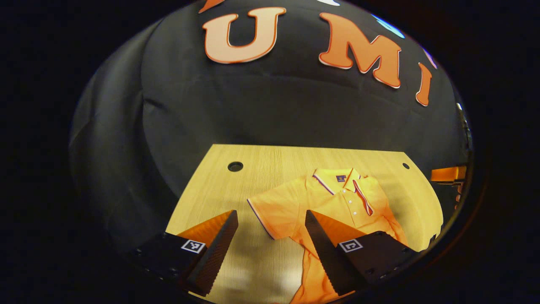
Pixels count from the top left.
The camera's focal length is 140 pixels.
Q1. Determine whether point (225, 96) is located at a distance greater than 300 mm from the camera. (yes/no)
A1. yes

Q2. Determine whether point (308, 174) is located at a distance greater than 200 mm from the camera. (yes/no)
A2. yes

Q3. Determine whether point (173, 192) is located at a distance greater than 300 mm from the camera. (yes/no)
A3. yes

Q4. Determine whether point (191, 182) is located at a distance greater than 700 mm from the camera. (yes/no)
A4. no

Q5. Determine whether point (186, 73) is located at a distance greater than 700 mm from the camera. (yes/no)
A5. no

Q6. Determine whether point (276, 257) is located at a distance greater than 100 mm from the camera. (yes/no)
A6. yes

